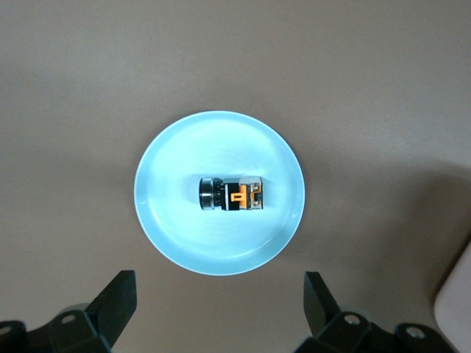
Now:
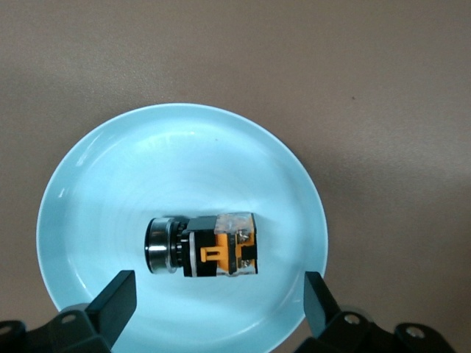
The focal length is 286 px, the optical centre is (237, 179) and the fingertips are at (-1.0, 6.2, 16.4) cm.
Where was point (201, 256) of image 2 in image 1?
[231, 198]
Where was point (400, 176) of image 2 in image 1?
[352, 155]
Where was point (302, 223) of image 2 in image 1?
[289, 184]
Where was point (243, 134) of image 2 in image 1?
[255, 129]
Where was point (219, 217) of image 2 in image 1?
[240, 178]
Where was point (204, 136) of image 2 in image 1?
[232, 129]
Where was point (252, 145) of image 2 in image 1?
[261, 136]
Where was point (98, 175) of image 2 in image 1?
[168, 152]
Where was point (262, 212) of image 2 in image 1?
[266, 176]
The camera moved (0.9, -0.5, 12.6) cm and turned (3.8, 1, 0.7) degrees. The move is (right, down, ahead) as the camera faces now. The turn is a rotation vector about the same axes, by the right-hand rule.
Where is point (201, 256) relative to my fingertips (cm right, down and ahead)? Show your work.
Same point in image 1: (231, 198)
Lens distortion: small
Corrected for the turn = (231, 198) rotated by (-3.8, -1, -0.7) degrees = (226, 217)
Shift in y = 217 - 256 = -39 px
Pixels from centre = 217 - 179 = 38 px
Depth = (focal length * move down - pixels from centre * move ahead) / shift = (286 * (-0.5) - 38 * 12.6) / (-39) = (-143 - 478.8) / (-39) = -621.8 / (-39) = 15.9 cm
Right of the camera = (x - centre x) * depth / focal length = (201 - 237) * 15.9 / 286 = -2.0 cm
Down from the camera = (y - centre y) * depth / focal length = (256 - 179) * 15.9 / 286 = 4.3 cm
Offset = (right, down, depth) - fingertips = (-2.0, 4.3, 15.9) - (-1.0, 6.2, 16.4) = (-1.0, -1.9, -0.5) cm
Would closing now pinch that exact spot? no
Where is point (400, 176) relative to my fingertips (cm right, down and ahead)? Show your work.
Same point in image 1: (352, 155)
Lens distortion: small
Corrected for the turn = (352, 155) rotated by (-3.8, -1, -0.7) degrees = (346, 173)
Shift in x = 346 - 400 = -54 px
Pixels from centre = 346 - 237 = 109 px
Depth = (focal length * move right - pixels from centre * move ahead) / shift = (286 * 0.9 - 109 * 12.6) / (-54) = (257.4 - 1373.4) / (-54) = -1116 / (-54) = 20.7 cm
Right of the camera = (x - centre x) * depth / focal length = (400 - 237) * 20.7 / 286 = 11.8 cm
Down from the camera = (y - centre y) * depth / focal length = (176 - 179) * 20.7 / 286 = -0.2 cm
Offset = (right, down, depth) - fingertips = (11.8, -0.2, 20.7) - (-1.0, 6.2, 16.4) = (12.8, -6.4, 4.3) cm
Would closing now pinch that exact spot? no
